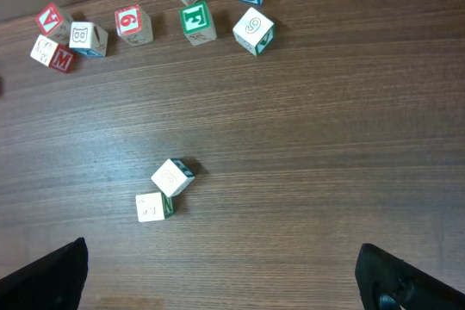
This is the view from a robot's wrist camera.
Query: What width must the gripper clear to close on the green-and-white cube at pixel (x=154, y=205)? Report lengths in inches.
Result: About 1.5 inches.
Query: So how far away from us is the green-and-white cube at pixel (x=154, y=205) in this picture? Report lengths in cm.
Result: About 29.7 centimeters.
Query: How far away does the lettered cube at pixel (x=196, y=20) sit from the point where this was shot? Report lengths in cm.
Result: About 29.2 centimeters.
